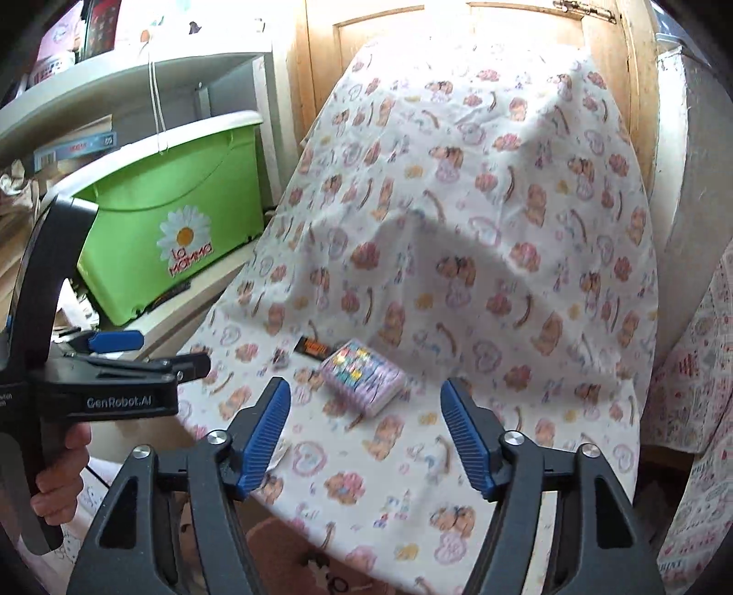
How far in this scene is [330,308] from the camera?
33.4 cm

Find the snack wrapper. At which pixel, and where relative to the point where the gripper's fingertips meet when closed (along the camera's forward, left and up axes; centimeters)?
[313, 349], offset (20.0, 6.4, -1.2)

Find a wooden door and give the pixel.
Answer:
(519, 24)

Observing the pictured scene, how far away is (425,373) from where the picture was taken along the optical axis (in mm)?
287

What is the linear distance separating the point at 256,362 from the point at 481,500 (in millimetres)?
289

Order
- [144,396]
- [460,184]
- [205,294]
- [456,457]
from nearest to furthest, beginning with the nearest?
1. [144,396]
2. [456,457]
3. [460,184]
4. [205,294]

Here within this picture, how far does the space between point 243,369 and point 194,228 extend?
0.289 meters

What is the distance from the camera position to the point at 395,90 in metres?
0.285

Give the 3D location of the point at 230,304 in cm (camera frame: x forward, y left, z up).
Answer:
(38.0, 19.9, 0.7)

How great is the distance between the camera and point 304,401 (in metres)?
0.279

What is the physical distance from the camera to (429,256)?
0.253 metres

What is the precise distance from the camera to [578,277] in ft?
0.751

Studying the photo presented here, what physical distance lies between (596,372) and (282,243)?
44.6 centimetres

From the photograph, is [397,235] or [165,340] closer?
[397,235]

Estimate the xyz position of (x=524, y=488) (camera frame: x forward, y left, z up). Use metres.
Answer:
(0.051, -0.039, -0.044)

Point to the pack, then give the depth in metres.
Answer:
(364,382), 0.259 metres

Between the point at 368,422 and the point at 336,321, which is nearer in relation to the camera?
the point at 368,422

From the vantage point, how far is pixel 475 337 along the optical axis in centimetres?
27.1

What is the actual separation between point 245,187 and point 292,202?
0.163 meters

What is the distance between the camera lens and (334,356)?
28.4 centimetres
